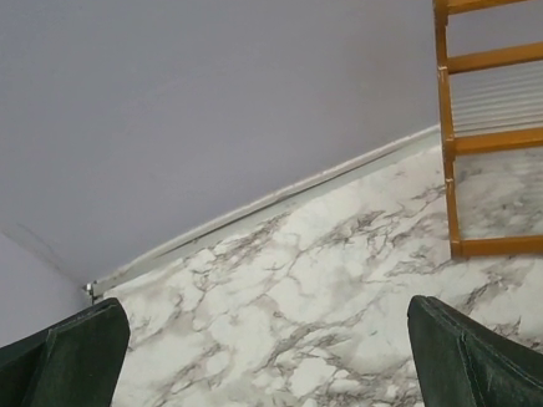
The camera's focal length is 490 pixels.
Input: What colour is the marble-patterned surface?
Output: White with grey-brown veins
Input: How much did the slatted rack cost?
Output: The photo can't show what the rack cost.
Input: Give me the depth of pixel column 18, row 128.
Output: About 58.2 centimeters from the camera.
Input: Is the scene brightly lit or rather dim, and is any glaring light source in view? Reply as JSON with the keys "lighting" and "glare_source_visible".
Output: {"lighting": "rather dim", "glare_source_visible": false}
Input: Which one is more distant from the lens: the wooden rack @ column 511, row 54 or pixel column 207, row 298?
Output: Pixel column 207, row 298 is the more distant one.
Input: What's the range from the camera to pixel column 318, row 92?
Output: 65.2 centimeters from the camera.
